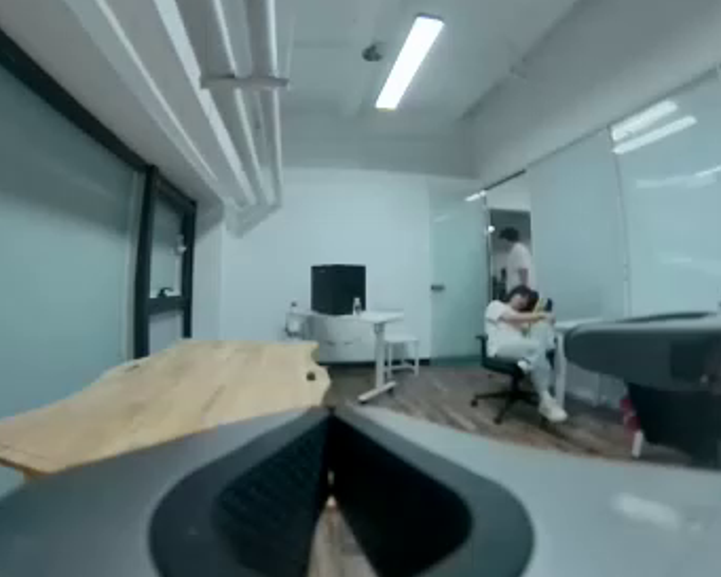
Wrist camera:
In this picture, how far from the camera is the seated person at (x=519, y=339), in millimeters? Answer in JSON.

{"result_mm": 2512}

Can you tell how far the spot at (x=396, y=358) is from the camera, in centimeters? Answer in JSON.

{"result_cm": 409.5}

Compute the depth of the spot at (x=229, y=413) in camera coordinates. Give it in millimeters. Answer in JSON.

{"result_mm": 747}

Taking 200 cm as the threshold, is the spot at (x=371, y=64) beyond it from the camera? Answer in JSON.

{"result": true}

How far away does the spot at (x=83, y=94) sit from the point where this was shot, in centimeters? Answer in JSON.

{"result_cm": 82.2}

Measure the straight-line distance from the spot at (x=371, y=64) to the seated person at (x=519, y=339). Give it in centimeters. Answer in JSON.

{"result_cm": 313.6}

